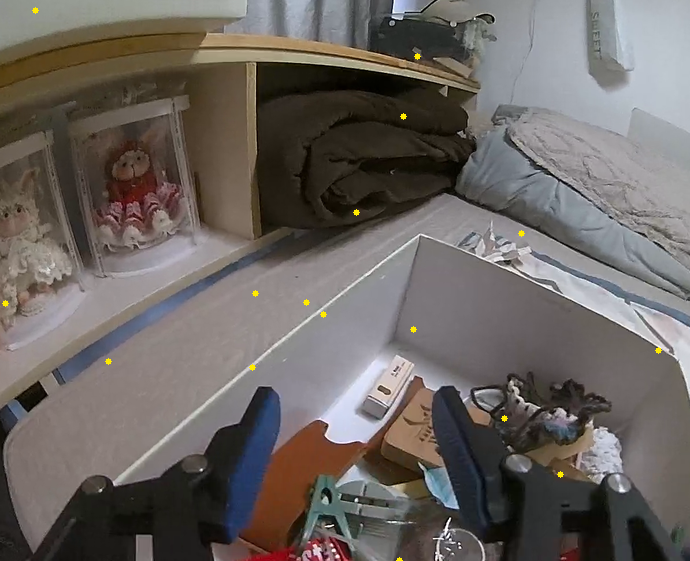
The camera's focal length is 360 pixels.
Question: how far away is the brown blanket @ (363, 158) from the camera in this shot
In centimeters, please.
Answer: 47.8

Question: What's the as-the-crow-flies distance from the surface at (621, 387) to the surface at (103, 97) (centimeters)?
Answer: 60.2

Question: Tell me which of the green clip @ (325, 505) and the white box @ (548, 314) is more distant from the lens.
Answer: white box

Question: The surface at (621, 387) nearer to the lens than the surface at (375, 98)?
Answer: yes

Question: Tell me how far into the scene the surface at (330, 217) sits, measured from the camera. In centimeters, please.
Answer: 46.2

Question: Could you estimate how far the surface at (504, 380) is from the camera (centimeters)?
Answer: 29.5

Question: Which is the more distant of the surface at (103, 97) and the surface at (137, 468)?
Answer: surface at (103, 97)

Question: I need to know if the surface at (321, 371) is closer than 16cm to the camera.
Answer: no

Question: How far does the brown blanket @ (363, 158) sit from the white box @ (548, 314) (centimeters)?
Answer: 32.9

